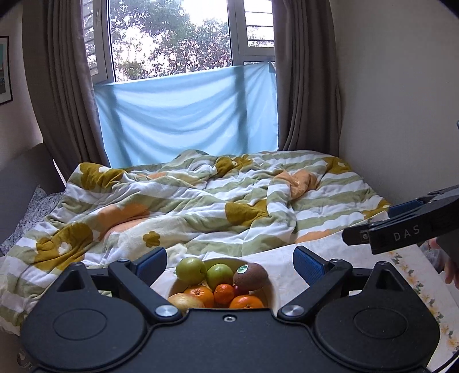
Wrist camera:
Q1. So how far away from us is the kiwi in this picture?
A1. 33.4 centimeters

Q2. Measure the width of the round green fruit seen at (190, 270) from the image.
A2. 5.1 centimeters

